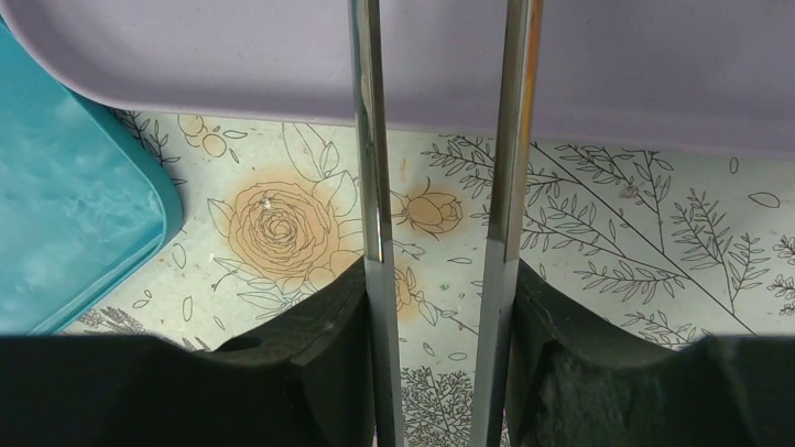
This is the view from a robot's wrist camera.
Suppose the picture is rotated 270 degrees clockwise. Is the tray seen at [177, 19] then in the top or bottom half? bottom
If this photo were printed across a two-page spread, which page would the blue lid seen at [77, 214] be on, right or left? left
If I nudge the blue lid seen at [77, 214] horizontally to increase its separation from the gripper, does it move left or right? left
